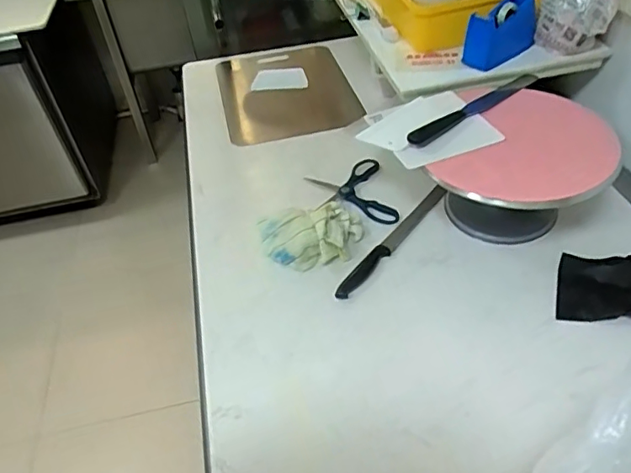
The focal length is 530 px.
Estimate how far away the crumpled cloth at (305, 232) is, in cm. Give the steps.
Edges: (262, 249), (362, 224)
True span ≈ 16.8 cm
Apparent span = √((362 - 262)² + (249 - 224)²) = 103 px
Depth = focal length · true span / apparent span = 530 · 16.8 / 103 = 86.4 cm
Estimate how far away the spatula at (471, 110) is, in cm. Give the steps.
Edges: (409, 143), (537, 78)
True span ≈ 23.0 cm
Apparent span = √((537 - 409)² + (143 - 78)²) = 144 px
Depth = focal length · true span / apparent span = 530 · 23.0 / 144 = 84.7 cm
